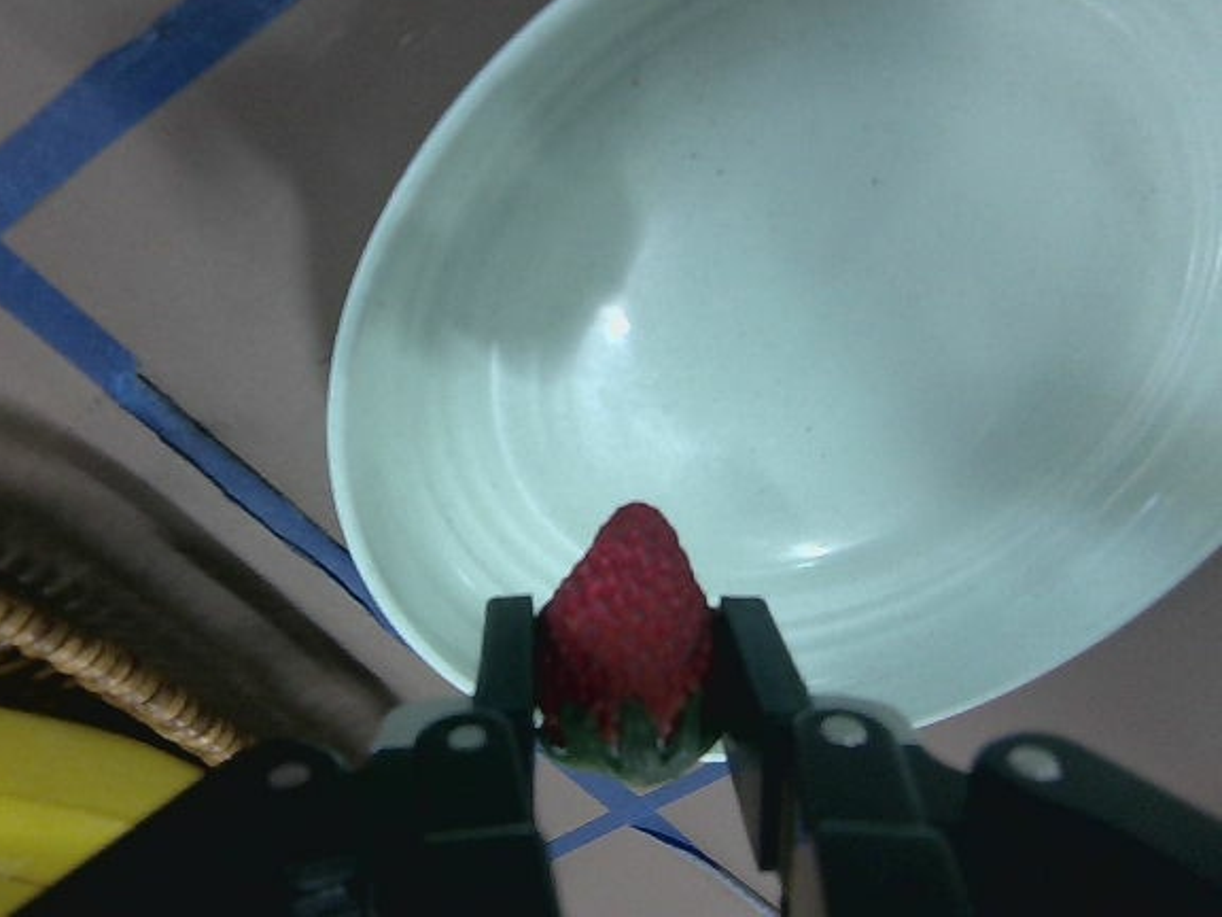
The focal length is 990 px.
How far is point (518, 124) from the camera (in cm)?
14.5
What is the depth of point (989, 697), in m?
0.24
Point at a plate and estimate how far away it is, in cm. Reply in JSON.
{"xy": [809, 243], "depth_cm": 18.0}
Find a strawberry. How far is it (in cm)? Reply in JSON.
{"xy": [624, 629], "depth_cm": 13.8}
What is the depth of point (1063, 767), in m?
0.10
